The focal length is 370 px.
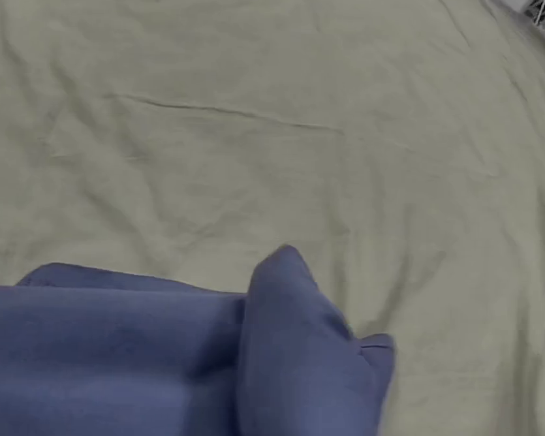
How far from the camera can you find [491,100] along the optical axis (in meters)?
0.412

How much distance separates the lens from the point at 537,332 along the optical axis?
0.776 feet

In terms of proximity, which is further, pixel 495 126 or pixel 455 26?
pixel 455 26

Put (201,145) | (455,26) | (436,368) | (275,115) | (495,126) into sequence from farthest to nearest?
(455,26)
(495,126)
(275,115)
(201,145)
(436,368)

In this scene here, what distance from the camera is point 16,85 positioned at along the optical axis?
0.232 metres

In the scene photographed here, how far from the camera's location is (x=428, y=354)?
0.660 feet

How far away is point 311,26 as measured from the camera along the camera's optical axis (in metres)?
0.370

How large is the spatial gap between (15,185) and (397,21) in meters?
0.487

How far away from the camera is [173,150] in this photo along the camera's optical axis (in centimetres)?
23.1

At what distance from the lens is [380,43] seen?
1.296ft

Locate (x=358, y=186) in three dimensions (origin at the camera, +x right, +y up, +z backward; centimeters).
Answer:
(5.9, 2.3, -25.5)

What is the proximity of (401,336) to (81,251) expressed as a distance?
18.8cm

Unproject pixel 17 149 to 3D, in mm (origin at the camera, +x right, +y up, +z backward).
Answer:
(-164, 51, -204)

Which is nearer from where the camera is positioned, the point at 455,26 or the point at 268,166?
the point at 268,166

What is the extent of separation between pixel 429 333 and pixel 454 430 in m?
0.064

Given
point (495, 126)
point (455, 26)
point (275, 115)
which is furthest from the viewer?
point (455, 26)

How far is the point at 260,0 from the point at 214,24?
91mm

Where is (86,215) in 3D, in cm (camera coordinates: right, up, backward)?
(-10.4, 0.4, -19.2)

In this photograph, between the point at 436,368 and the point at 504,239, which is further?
the point at 504,239

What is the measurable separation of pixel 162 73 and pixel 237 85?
58mm

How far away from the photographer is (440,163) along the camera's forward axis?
0.988 ft

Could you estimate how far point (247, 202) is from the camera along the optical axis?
223mm

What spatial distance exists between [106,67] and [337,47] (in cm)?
22.3
